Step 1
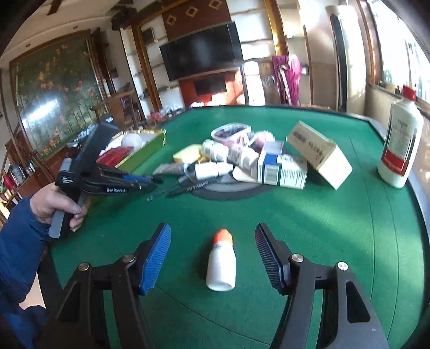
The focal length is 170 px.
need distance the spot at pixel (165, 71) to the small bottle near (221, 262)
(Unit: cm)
~296.6 centimetres
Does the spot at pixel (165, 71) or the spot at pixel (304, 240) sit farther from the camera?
The spot at pixel (165, 71)
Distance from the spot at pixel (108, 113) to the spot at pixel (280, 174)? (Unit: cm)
~355.4 centimetres
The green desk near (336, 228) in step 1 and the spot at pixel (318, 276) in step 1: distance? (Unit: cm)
~13.9 centimetres
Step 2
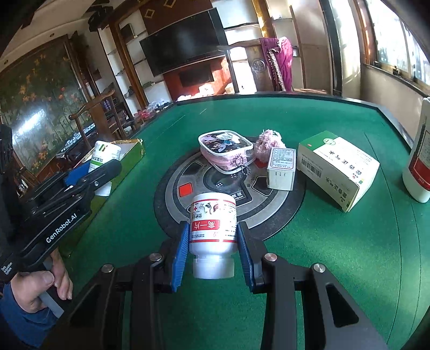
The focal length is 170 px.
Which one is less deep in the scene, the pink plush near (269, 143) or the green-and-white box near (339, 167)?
The green-and-white box
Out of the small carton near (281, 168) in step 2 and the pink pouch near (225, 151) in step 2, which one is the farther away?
The pink pouch
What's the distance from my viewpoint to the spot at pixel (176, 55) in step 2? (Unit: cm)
~172.2 centimetres
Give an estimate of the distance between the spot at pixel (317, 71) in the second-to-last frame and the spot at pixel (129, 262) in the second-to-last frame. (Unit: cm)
~221.4 centimetres
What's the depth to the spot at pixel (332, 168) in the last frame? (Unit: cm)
~15.0 centimetres
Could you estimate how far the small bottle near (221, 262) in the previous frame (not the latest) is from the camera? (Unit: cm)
~14.1 centimetres
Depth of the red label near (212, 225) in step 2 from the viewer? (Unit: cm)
~10.7 centimetres
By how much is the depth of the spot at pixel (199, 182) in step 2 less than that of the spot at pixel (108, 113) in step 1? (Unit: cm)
238.8 centimetres
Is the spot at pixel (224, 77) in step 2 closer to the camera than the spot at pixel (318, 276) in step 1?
Nope
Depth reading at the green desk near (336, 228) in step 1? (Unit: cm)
~15.7 centimetres
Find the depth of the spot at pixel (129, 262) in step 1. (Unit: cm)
~7.0 centimetres
